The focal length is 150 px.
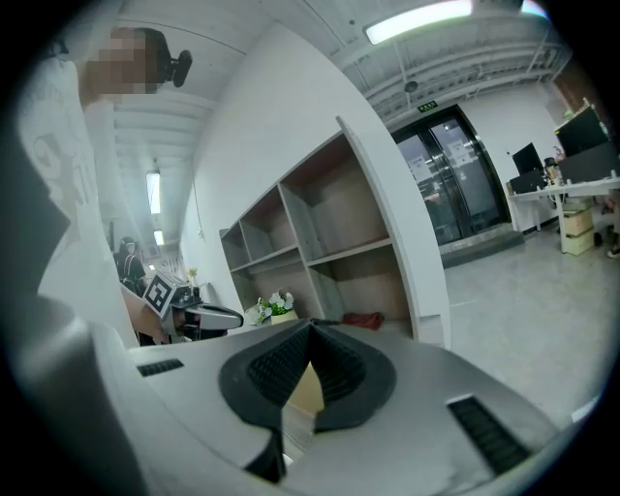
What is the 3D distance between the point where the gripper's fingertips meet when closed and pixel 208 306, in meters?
0.27

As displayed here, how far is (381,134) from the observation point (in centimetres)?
35.5

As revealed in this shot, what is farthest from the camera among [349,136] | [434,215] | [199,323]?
[434,215]

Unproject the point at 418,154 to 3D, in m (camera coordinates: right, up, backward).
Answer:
(2.057, 1.722, -2.122)

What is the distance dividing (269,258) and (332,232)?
263 millimetres

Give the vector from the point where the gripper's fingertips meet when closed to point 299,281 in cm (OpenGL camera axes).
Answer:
(-4.1, -11.3, -55.1)

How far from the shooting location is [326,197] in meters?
0.50

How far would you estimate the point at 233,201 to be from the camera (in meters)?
0.92

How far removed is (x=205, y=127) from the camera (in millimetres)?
1237

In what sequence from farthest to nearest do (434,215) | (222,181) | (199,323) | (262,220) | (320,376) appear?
(434,215), (222,181), (262,220), (199,323), (320,376)

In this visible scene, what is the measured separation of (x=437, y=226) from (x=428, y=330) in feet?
9.30

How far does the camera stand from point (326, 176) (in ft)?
1.57

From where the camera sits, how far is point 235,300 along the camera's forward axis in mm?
1206

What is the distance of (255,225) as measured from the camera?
0.70m

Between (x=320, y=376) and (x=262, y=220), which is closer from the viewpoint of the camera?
(x=320, y=376)

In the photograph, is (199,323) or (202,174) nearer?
(199,323)

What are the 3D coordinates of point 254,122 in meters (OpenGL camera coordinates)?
(-0.333, 0.730, -0.684)

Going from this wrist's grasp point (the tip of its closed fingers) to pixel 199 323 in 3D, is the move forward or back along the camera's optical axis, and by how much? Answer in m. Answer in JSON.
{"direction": "forward", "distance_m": 0.091}

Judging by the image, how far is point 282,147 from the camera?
0.59 metres

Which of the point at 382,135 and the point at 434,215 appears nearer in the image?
the point at 382,135

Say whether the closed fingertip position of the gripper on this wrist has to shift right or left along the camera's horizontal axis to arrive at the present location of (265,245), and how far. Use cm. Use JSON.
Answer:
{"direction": "left", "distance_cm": 21.7}

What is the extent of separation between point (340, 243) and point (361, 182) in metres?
0.21

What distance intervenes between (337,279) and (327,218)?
8.99 inches

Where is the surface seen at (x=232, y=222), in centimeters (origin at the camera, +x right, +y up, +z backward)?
(-55.7, 16.5, -97.3)

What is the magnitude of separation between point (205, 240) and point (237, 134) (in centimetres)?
122.0

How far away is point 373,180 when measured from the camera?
0.931ft

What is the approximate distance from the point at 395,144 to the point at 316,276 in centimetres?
47.0
